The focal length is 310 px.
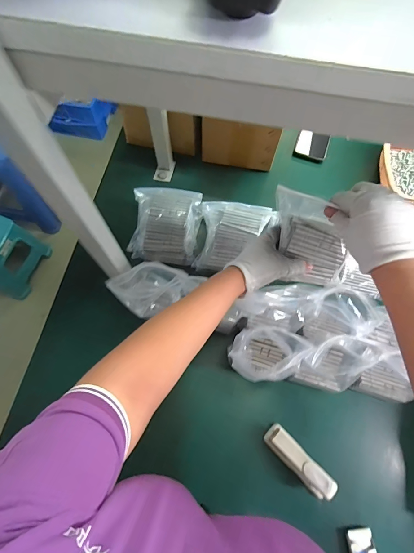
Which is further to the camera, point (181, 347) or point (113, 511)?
point (181, 347)

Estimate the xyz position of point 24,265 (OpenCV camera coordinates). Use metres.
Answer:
(-0.818, -0.049, 1.374)

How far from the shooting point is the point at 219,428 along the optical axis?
0.560 meters

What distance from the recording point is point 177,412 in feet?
1.810

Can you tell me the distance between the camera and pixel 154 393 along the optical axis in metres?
0.317

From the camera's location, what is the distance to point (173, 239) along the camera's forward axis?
1.983 ft

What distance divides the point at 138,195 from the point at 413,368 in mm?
553

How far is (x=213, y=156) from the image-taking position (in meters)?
0.704

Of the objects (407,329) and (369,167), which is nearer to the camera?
(407,329)

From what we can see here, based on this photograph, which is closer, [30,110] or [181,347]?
[30,110]

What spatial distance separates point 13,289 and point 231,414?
1.242 meters

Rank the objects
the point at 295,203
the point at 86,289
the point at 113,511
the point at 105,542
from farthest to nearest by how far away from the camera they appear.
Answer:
1. the point at 86,289
2. the point at 295,203
3. the point at 113,511
4. the point at 105,542

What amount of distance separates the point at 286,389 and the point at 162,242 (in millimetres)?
370

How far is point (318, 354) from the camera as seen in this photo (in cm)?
44.8

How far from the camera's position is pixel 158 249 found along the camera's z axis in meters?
0.610

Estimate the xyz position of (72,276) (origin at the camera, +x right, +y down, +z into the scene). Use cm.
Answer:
(-27.0, 0.0, 61.3)

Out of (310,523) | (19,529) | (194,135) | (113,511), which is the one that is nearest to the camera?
(19,529)

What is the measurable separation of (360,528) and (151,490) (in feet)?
1.316

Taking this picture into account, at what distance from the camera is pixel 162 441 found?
0.532 metres

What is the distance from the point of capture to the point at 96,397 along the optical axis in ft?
0.867

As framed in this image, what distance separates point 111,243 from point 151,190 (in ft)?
0.827

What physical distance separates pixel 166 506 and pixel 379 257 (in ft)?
1.035

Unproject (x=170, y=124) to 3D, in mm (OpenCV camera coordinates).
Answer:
(-75, -316, 635)
